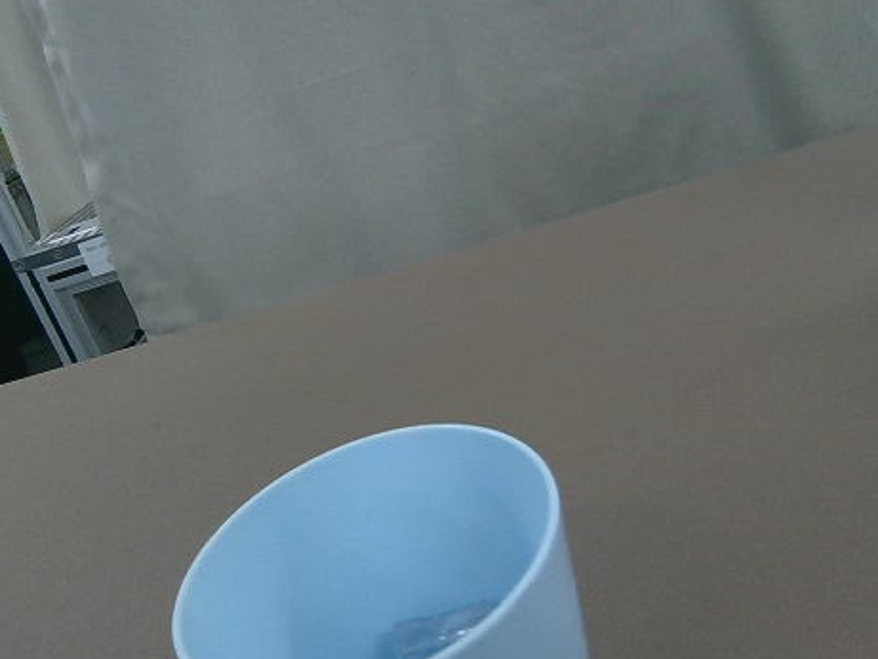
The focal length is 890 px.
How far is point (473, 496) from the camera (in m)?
0.20
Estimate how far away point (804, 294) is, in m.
0.37
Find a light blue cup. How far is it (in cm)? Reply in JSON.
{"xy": [399, 528], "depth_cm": 20.8}
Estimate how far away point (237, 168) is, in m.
1.14
